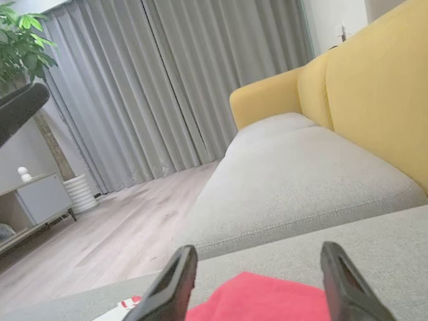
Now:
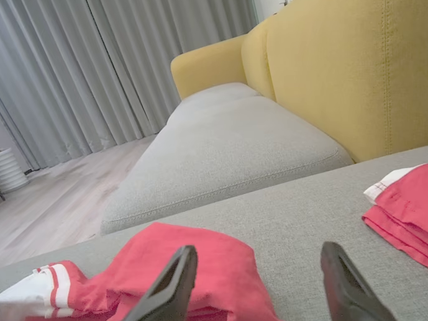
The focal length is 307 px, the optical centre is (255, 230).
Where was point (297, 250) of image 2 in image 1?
[389, 304]
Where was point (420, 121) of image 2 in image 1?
out of view
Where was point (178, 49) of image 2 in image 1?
[236, 83]
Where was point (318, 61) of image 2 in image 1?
[386, 94]
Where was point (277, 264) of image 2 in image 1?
hidden
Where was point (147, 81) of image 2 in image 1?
[206, 113]
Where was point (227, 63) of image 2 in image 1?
[283, 94]
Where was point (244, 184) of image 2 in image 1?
[310, 219]
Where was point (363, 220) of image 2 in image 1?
out of view
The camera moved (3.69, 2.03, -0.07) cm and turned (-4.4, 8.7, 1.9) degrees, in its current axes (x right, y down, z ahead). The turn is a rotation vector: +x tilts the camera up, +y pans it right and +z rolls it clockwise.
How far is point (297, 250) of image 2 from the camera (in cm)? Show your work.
Match in image 1: (389, 304)
Lens distortion: small
With the camera's turn undone = (389, 304) rotated by (4.4, -8.7, -1.9) degrees = (337, 273)
Disparity in x = 337 - 297 = 40 px
Pixels from centre = 337 - 255 = 82 px
Depth = (focal length * move right - pixels from centre * move ahead) / disparity = (307 * 3.69 - 82 * (-0.07)) / 40 = (1132.83 - (-5.74)) / 40 = 1138.57 / 40 = 28.5 cm
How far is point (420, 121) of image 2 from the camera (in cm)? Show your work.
Match in image 1: out of view, so can't triangulate
Estimated depth ~ 53.1 cm
